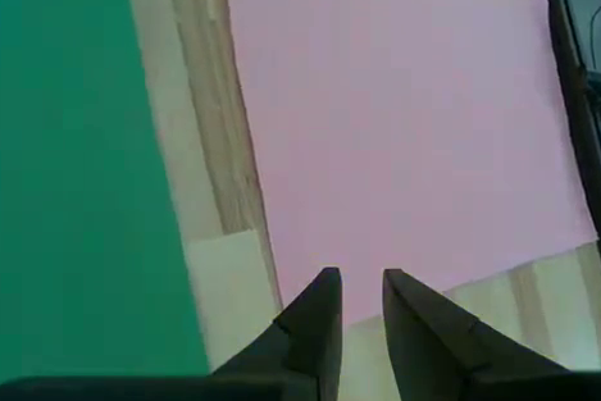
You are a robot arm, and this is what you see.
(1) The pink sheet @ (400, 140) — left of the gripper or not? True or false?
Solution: False.
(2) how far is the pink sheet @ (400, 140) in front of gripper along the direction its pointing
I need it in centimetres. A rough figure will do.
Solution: Something like 19 cm.
